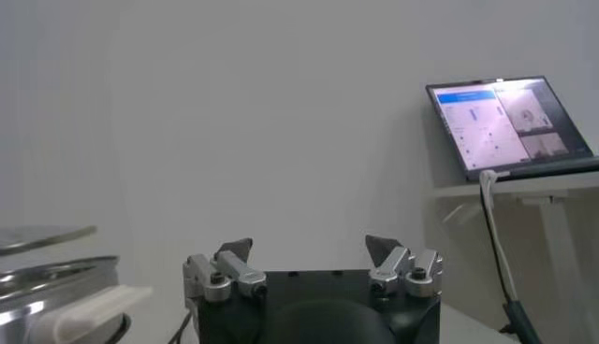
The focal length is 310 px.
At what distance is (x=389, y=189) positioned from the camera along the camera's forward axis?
2.308 ft

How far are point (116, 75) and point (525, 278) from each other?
35.77 inches

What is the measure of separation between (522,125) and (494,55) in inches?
8.46

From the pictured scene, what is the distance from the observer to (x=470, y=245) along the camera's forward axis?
2.238 ft

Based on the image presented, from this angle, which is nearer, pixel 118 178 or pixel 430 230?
pixel 118 178

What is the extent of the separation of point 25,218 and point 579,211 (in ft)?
3.164

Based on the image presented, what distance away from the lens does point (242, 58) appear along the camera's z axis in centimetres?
66.6

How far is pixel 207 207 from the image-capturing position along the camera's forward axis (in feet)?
2.063

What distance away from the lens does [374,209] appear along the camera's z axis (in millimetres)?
693

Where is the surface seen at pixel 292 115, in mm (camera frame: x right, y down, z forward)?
(-23, -131, 676)

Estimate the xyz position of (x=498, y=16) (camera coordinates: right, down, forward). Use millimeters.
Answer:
(517, -421, 813)

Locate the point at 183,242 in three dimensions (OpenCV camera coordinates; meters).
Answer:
(-0.238, 0.134, 0.617)

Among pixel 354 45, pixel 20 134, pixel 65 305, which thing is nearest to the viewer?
pixel 65 305

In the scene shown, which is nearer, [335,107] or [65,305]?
[65,305]

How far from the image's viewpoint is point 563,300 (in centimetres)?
54.1

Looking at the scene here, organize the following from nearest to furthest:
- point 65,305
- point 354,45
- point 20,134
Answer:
1. point 65,305
2. point 20,134
3. point 354,45

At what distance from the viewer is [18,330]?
0.711 feet

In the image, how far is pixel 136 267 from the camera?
1.963 feet

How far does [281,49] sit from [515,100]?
570 mm

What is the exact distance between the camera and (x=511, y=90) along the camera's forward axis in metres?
0.752

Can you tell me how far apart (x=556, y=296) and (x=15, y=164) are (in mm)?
1024

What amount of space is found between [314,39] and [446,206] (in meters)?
0.474

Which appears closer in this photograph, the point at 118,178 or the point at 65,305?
the point at 65,305
